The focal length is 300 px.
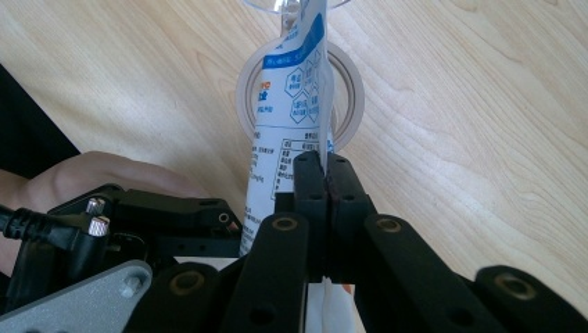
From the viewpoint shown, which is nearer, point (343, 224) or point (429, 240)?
point (343, 224)

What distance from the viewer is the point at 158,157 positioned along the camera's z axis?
273mm

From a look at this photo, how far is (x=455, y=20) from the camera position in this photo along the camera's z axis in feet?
0.92

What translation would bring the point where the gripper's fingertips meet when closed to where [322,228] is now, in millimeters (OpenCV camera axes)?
(-1, 10, -30)

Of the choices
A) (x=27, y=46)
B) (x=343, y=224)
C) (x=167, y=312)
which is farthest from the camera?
(x=27, y=46)

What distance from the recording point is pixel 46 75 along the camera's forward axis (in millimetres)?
270

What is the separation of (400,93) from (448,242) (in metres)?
0.15

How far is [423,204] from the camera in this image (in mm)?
281

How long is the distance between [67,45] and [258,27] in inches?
6.83

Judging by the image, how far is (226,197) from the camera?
0.906 ft

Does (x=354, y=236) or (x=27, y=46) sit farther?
(x=27, y=46)

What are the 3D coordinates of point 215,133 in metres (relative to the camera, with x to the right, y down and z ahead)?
(-0.071, -0.029, 0.274)

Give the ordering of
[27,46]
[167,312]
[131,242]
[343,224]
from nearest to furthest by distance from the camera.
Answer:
[167,312], [343,224], [131,242], [27,46]

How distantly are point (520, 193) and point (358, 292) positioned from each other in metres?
0.28

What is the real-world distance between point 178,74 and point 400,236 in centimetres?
26.0

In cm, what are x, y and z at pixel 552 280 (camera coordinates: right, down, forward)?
(24.7, 10.9, 28.6)

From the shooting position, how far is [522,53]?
28.1cm

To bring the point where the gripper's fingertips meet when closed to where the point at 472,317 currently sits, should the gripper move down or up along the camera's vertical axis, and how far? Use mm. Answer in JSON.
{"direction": "down", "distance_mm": 18}

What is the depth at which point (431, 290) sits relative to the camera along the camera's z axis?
53mm

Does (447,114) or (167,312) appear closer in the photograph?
(167,312)

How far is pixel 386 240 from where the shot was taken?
6.8cm

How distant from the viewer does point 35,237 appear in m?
0.10

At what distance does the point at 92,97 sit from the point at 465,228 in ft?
1.20

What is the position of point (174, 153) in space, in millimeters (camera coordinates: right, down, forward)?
(-109, -12, 273)

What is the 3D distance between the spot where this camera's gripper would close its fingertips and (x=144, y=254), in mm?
88

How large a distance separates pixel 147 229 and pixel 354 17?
24.8 cm

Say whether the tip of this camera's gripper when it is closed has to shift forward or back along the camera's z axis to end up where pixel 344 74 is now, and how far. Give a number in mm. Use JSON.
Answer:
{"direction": "forward", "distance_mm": 73}
